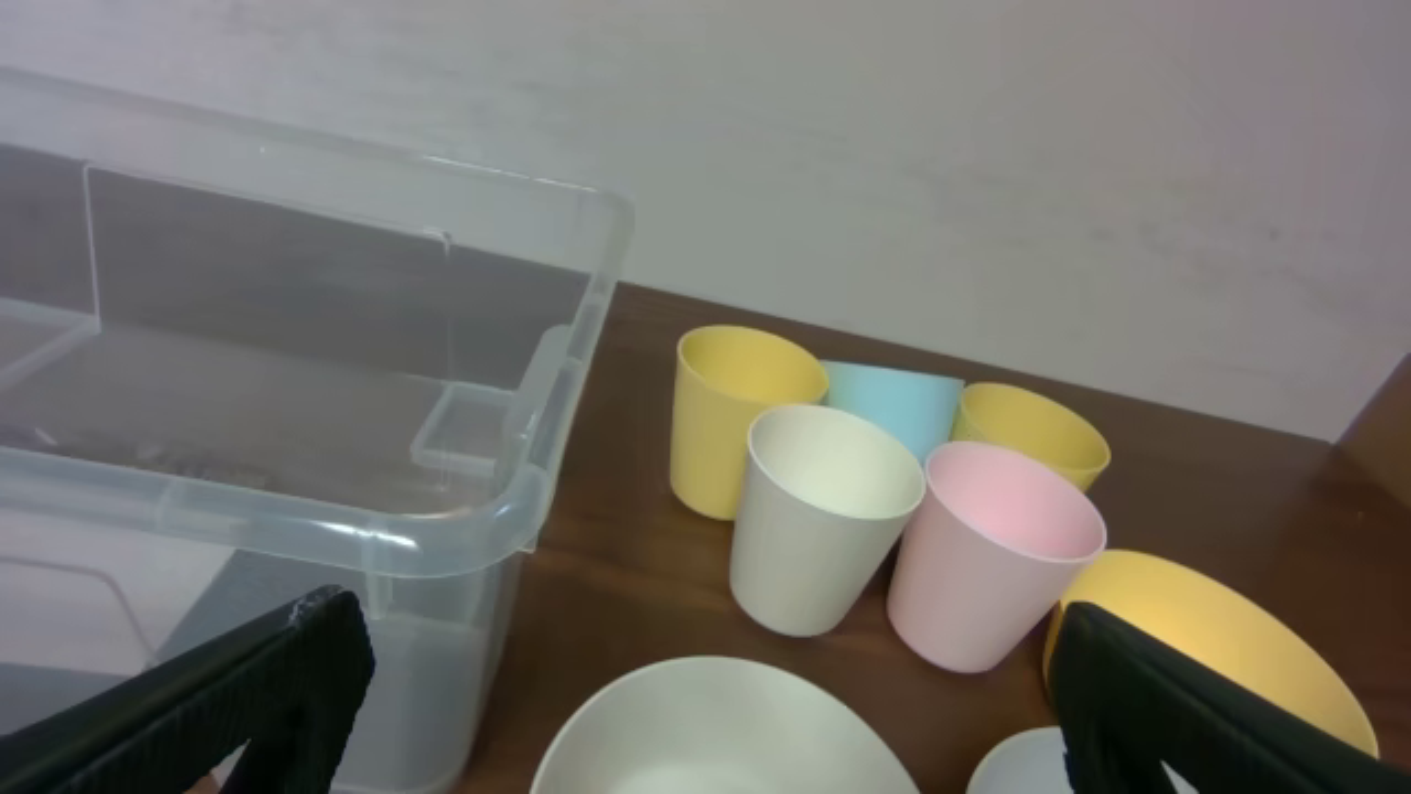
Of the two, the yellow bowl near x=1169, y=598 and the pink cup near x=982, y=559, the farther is the yellow bowl.
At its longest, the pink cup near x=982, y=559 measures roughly 10 cm.
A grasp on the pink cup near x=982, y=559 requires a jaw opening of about 6 cm.
